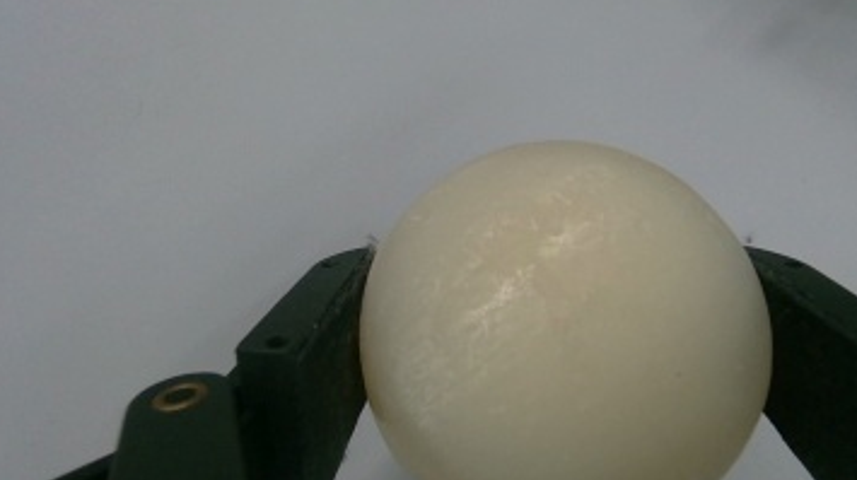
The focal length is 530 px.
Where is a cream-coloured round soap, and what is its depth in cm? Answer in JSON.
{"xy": [566, 329], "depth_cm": 7.0}
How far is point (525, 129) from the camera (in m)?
0.198
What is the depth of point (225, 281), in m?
0.170
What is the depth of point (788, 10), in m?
0.229
